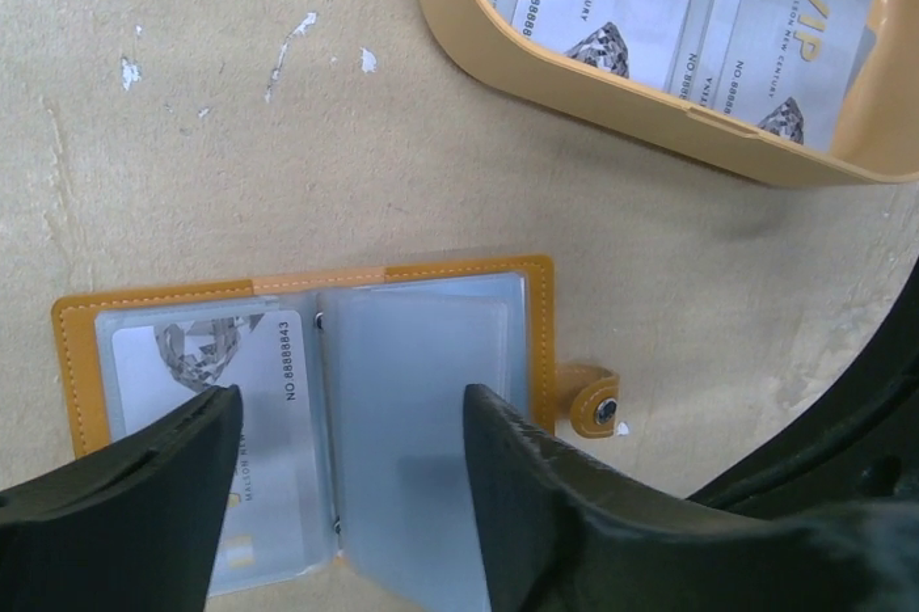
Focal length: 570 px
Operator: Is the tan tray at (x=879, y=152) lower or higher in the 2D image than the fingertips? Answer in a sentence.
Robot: The tan tray at (x=879, y=152) is higher in the 2D image.
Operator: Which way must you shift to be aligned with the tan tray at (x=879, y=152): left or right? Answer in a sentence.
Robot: Horizontally, the tan tray at (x=879, y=152) is offset from the gripper to the right.
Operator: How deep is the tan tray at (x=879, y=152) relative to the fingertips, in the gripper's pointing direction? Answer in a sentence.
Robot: Counting only the direction the gripper points, the tan tray at (x=879, y=152) is ahead of the jaw tips by 92 mm.
